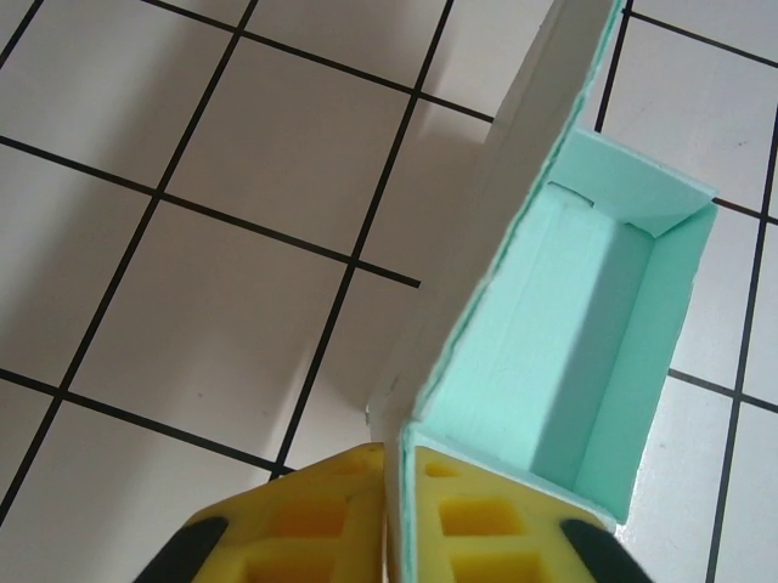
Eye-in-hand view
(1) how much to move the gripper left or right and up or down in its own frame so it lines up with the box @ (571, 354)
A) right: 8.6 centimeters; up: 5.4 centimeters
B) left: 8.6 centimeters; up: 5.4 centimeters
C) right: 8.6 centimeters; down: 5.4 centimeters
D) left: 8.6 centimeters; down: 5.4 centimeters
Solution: C)
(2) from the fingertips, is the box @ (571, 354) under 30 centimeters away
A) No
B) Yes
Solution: B)
